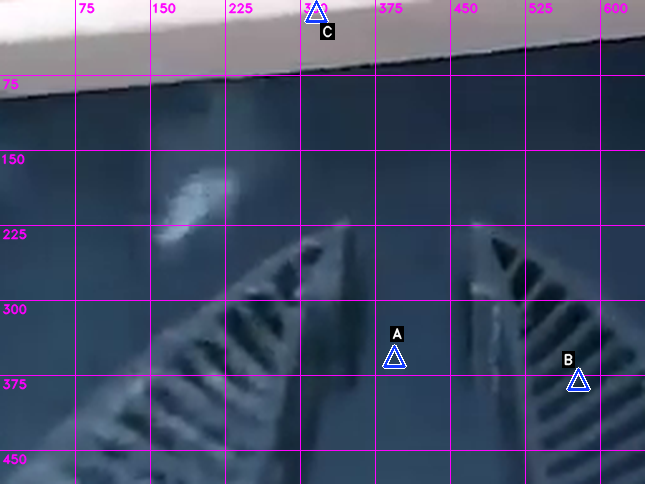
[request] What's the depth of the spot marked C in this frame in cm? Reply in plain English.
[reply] The camera sees the spot marked C at a depth of 16.7 centimetres.
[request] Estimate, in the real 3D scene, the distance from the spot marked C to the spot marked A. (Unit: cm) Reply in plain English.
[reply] The spot marked C and the spot marked A are 7.6 centimetres apart.
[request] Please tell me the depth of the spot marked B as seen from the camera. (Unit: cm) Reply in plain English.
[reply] The spot marked B is at a depth of 10.3 centimetres.
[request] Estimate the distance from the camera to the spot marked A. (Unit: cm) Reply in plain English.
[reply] The spot marked A is at a depth of 21.7 centimetres.
